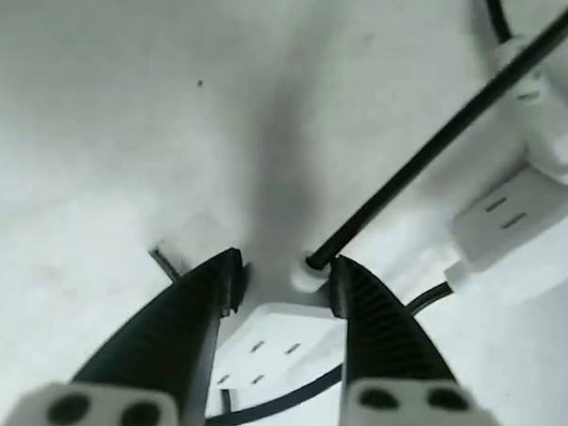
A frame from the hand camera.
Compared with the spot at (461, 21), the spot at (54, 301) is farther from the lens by 34 mm.
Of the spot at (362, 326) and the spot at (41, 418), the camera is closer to the spot at (41, 418).
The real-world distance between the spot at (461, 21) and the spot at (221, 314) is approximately 100 mm.
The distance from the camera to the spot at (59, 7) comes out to 103 mm.
